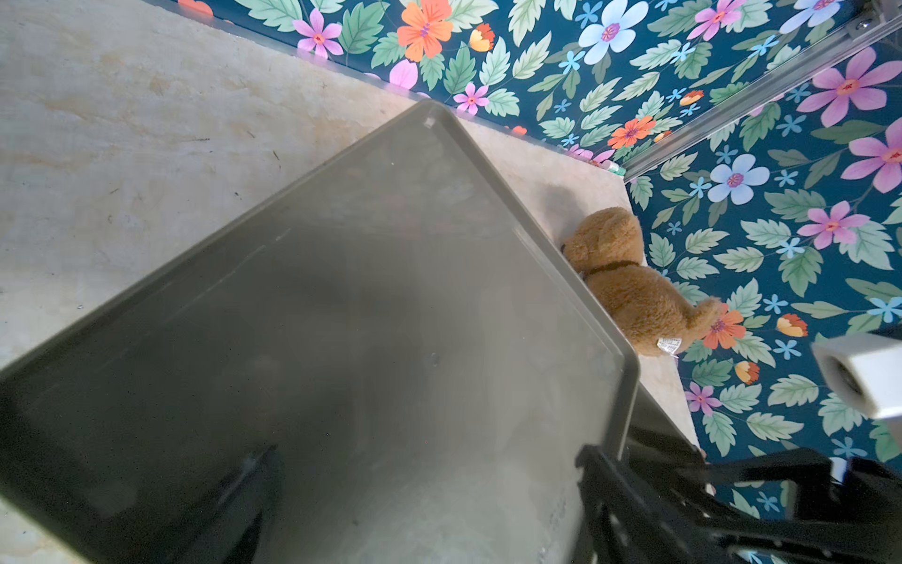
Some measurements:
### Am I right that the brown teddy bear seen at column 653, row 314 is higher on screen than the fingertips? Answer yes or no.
yes

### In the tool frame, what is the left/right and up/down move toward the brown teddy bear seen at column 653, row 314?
0.291 meters right, then 0.135 meters down

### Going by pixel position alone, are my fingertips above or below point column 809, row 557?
above

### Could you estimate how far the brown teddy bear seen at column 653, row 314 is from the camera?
approximately 0.419 meters

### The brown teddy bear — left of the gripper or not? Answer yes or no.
no

